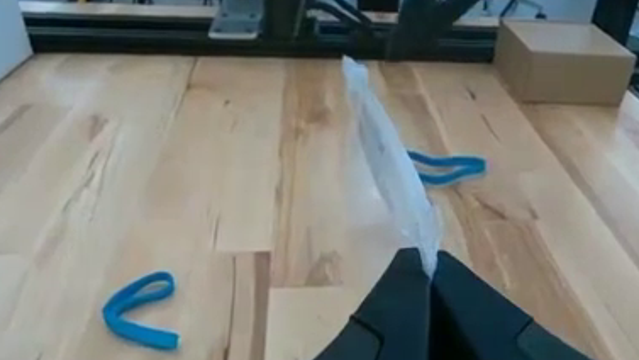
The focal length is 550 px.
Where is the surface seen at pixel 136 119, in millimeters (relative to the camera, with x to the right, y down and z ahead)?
(-150, -50, 474)

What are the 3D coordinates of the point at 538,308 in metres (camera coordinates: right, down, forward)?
(0.121, 0.071, 0.292)

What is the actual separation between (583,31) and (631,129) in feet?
0.442

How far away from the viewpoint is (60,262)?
32.4 cm

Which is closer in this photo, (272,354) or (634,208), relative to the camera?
(272,354)

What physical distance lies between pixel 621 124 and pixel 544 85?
79mm

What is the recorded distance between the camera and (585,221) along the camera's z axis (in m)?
0.358

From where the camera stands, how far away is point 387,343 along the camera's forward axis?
67 millimetres

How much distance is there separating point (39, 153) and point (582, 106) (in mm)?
476

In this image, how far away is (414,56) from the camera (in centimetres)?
60.6

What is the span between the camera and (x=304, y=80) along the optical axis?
21.75 inches

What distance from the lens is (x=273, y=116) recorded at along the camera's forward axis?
485 millimetres

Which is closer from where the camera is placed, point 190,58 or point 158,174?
point 158,174

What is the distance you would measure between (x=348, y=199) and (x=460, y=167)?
0.319 ft

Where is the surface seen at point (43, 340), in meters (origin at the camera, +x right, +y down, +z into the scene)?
(-0.131, 0.077, 0.276)

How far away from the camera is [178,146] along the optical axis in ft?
1.432

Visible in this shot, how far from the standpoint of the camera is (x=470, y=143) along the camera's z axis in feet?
1.475

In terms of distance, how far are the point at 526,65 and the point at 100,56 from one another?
42.9cm

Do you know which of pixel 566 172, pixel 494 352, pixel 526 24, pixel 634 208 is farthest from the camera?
pixel 526 24

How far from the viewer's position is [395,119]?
1.592 ft

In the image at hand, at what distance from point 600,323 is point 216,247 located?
22.3 cm

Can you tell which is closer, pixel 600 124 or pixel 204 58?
pixel 600 124

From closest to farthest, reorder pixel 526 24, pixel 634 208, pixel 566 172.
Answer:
pixel 634 208 < pixel 566 172 < pixel 526 24
